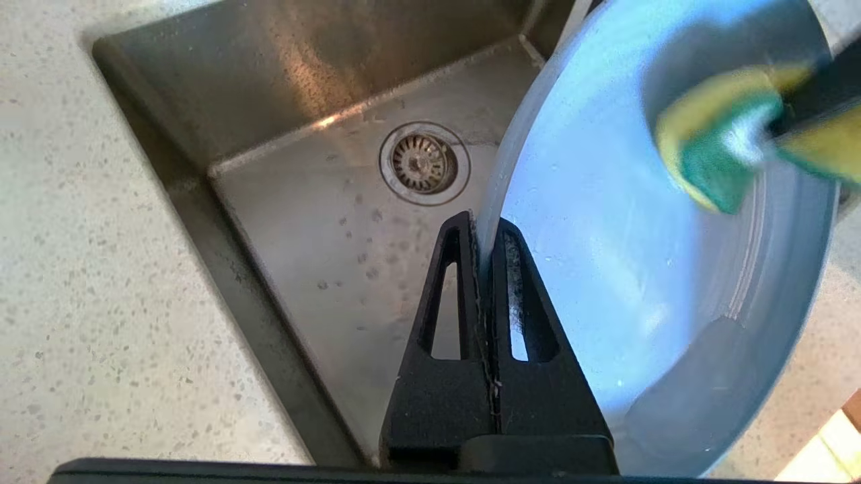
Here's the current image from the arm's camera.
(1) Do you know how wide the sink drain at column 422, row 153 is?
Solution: 0.112 m.
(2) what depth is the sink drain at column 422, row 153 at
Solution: 0.545 m.
